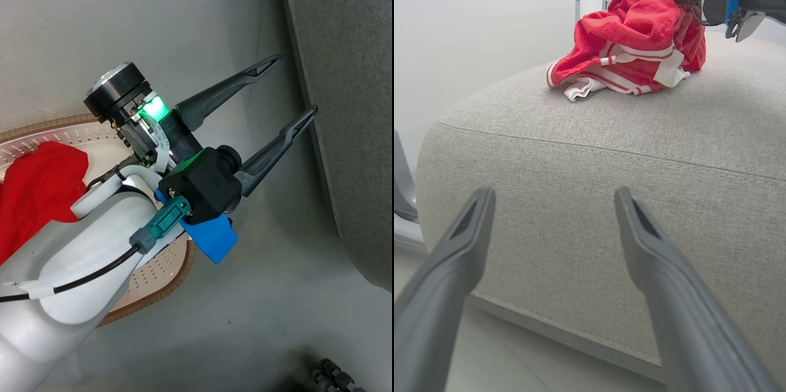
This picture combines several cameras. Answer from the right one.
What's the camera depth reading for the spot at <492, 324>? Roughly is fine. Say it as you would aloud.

Fifty-one centimetres.

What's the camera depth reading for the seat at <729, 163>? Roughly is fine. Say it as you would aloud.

Twenty-six centimetres.

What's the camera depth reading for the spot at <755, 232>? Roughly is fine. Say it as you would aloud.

Twenty-five centimetres.

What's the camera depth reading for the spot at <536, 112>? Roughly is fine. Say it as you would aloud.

Thirty-two centimetres.

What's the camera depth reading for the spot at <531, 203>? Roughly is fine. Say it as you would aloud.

Thirty centimetres.

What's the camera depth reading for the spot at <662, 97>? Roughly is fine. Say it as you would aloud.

Thirty-two centimetres.

